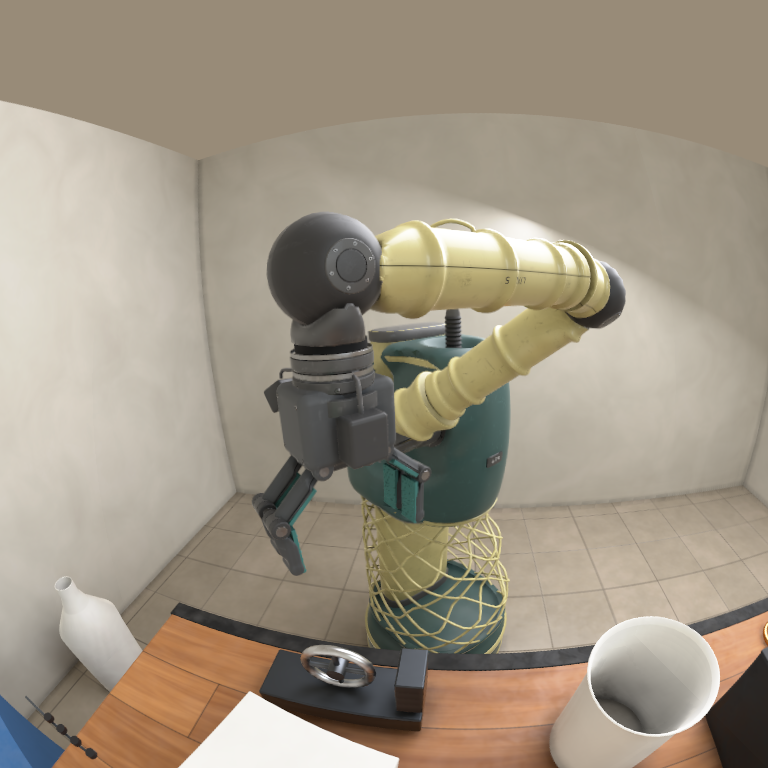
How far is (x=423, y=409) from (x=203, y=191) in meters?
2.171

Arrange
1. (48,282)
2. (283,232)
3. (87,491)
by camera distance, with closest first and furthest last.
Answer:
(283,232) → (48,282) → (87,491)

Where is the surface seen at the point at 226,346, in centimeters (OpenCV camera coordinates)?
(-100.5, -23.9, 221.7)

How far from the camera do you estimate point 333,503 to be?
2.380 metres

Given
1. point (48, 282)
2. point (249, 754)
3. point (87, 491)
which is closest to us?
point (249, 754)

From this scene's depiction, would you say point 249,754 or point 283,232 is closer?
point 283,232

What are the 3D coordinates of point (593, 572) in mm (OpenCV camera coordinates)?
(1065, 958, 1510)

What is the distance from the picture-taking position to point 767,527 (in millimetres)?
1338

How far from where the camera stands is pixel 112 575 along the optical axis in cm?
128.9

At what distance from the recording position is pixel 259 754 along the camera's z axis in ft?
0.880

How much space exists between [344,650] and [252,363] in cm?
201.7

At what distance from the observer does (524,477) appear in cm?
211.3

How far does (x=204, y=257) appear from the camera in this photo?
208.3 centimetres

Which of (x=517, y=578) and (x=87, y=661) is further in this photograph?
(x=517, y=578)

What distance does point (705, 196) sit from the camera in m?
1.441

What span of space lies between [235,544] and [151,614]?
69.1cm

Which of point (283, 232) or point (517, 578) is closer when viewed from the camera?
point (283, 232)

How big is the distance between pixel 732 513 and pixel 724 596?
86.6 cm

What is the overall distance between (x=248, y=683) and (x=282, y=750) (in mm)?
245

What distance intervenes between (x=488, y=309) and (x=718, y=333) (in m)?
2.391

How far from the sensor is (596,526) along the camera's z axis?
185.9 cm

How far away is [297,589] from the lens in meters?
1.605

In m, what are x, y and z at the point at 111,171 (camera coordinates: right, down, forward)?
(-1.331, -1.038, 1.256)
